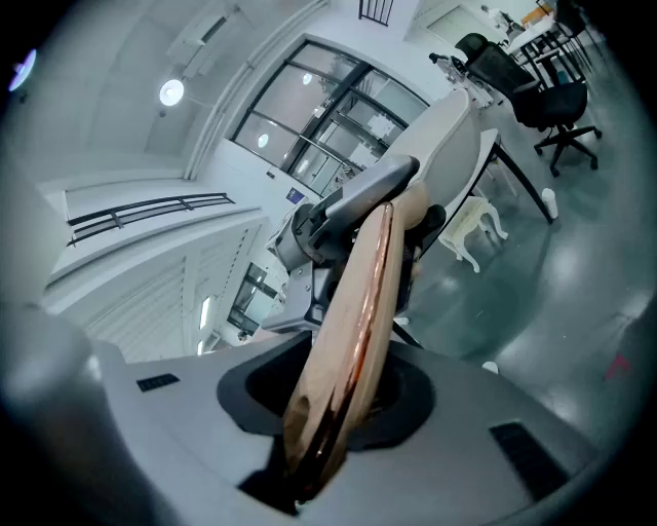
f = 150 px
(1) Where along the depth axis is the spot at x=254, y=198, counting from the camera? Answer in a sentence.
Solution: Seen from the camera, the spot at x=254, y=198 lies at a depth of 10.6ft.
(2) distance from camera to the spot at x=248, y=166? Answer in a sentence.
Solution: The picture puts the spot at x=248, y=166 at a depth of 9.8ft.
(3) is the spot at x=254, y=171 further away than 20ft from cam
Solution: No
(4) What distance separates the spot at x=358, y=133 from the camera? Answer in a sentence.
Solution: Looking through the camera, the spot at x=358, y=133 is about 9.1ft away.
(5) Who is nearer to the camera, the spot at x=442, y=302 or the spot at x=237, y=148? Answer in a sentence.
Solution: The spot at x=442, y=302 and the spot at x=237, y=148 differ in depth, and the closer of them is the spot at x=442, y=302.
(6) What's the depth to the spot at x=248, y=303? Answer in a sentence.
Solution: The spot at x=248, y=303 lies at roughly 15.8ft from the camera.
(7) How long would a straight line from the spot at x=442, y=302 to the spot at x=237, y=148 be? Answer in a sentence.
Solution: The segment joining the spot at x=442, y=302 and the spot at x=237, y=148 has a length of 14.8ft.
